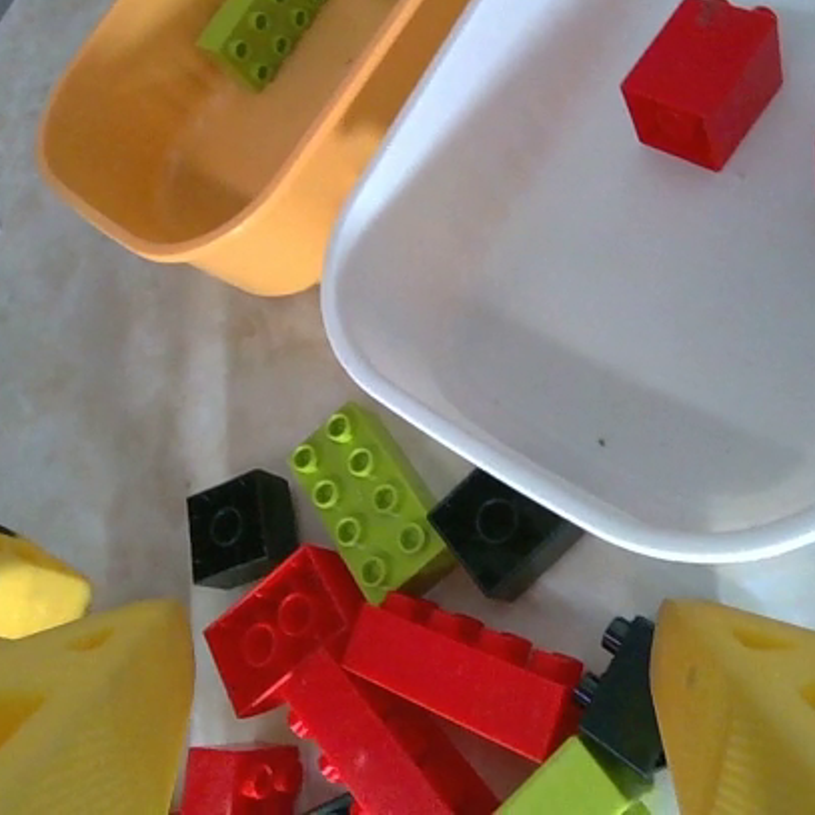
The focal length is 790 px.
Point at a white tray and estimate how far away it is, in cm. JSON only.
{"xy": [701, 359], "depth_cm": 23.8}
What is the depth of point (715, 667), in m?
0.075
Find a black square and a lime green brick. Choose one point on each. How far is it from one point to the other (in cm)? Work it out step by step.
Black square: pixel (501, 535), depth ≈ 22.7 cm
Lime green brick: pixel (371, 499), depth ≈ 24.9 cm
Difference in the image plane ≈ 3.9 cm
Depth difference = 24.9 − 22.7 = 2.2 cm
Straight-line distance = √(difference in the image plane² + depth difference²) = √(3.9² + 2.2²) = 4.5 cm
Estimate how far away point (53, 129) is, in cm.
34.0
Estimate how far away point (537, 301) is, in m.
0.269
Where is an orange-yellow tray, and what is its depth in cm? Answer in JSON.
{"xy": [215, 175], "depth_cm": 37.3}
